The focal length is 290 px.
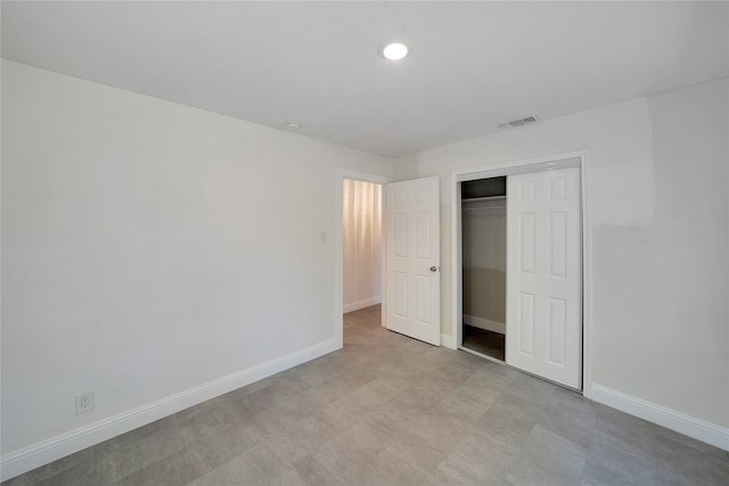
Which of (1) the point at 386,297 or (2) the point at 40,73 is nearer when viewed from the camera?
(2) the point at 40,73

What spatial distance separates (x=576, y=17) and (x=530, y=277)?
7.16 ft

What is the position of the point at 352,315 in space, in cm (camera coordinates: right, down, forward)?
(-20, 121, 489)

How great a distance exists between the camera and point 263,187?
9.29 feet

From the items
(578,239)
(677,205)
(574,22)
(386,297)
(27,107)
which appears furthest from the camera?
(386,297)

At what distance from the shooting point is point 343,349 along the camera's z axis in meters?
3.48

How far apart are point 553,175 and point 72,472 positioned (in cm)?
416

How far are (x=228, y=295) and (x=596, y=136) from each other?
3421mm

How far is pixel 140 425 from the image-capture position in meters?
2.15

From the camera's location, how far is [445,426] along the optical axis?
84.4 inches

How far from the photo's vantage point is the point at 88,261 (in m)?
1.97

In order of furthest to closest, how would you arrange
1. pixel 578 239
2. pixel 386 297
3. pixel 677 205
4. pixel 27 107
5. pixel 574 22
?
pixel 386 297
pixel 578 239
pixel 677 205
pixel 27 107
pixel 574 22

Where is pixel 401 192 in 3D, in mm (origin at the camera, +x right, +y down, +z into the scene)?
(490, -663, 3887)

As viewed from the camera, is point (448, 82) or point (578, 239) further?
point (578, 239)

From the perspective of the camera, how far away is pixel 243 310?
2.72m

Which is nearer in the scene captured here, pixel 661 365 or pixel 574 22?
pixel 574 22

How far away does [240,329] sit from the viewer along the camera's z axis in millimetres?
2711

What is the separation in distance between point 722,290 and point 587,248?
775 mm

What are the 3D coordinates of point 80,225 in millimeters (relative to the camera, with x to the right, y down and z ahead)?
(-1880, -113, 1944)

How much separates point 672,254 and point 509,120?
160cm

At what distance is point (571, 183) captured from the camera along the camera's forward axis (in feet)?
8.69

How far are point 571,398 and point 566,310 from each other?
0.74 meters

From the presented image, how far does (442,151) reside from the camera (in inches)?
139
